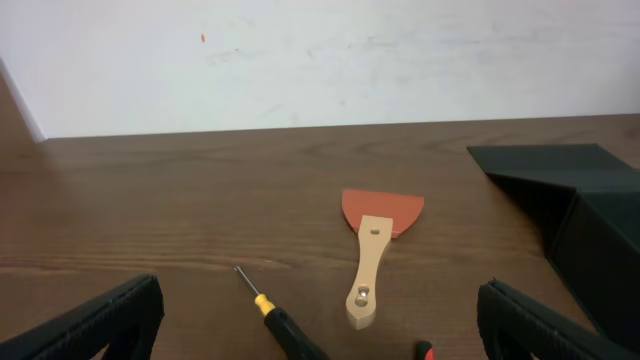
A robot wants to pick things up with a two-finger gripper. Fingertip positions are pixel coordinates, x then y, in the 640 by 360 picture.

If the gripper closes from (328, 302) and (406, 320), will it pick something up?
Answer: No

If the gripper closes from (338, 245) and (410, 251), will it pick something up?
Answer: Yes

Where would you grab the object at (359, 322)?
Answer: [[346, 246], [399, 255]]

